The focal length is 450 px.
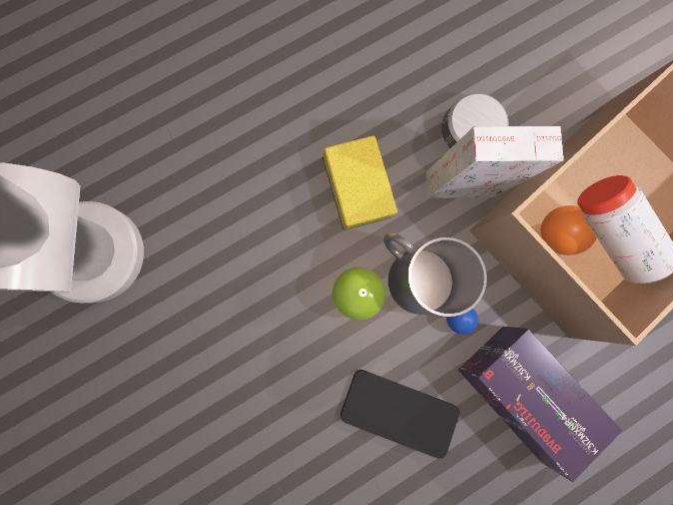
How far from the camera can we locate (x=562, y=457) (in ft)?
1.827

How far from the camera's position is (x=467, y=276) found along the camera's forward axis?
0.580 meters

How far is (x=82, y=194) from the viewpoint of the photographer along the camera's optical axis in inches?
23.36

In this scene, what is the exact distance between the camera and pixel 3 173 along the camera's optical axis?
368 millimetres

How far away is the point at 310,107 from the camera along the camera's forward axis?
2.113ft

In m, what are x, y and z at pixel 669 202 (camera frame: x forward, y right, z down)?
(0.683, 0.477, -0.071)

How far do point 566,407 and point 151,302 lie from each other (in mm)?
541

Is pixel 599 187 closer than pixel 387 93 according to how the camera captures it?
Yes

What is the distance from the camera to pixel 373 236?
0.632m

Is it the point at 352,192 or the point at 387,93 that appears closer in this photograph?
the point at 352,192

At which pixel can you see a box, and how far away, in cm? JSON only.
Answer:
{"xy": [540, 401], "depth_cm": 56.2}

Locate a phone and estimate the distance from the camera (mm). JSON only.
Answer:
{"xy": [400, 414], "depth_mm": 599}

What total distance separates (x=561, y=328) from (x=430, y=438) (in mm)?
237

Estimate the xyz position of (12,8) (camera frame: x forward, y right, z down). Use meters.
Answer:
(0.612, -0.468, -0.353)

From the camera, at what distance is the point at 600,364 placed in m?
0.646

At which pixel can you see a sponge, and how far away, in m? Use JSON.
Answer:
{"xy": [359, 182], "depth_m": 0.602}

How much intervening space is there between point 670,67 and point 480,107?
215 mm

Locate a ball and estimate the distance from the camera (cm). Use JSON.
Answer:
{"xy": [464, 322], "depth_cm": 59.2}

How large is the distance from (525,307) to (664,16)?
0.502 meters

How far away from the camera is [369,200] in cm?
60.0
